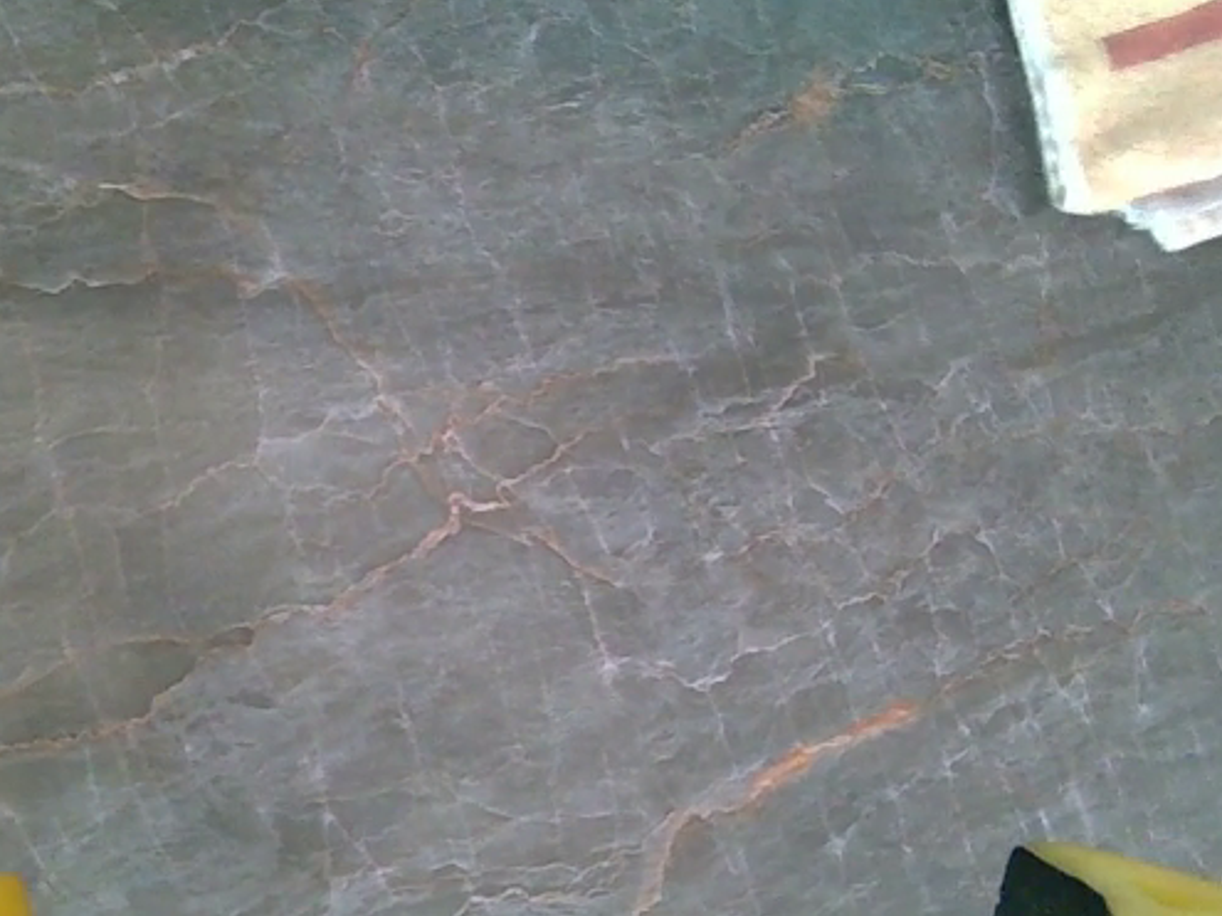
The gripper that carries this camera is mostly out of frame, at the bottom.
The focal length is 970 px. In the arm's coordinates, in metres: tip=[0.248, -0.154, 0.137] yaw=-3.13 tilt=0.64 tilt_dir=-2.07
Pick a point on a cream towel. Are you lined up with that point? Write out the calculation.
Cream towel: pixel (1166, 67)
Spot straight below the gripper: (322, 750)
Gap right in the picture ~ 0.229 m
Gap up in the picture ~ 0.179 m
Picture right, in the arm's axes = (cos(yaw), sin(yaw)) = (cos(-3.13), sin(-3.13)) = (-1.000, -0.012)
Picture up, in the arm's axes = (-sin(yaw), cos(yaw)) = (0.012, -1.000)
Move = gap right * picture right + gap up * picture up = 0.229 * (-1.000, -0.012) + 0.179 * (0.012, -1.000) = (-0.227, -0.182) m
Goal = tip + move = (0.248, -0.154) + (-0.227, -0.182) = (0.021, -0.336) m
Distance to move = sqrt((-0.227)**2 + (-0.182)**2) = 0.291 m
Lined up (within 0.02 m)? 0.291 >= 0.02, so no
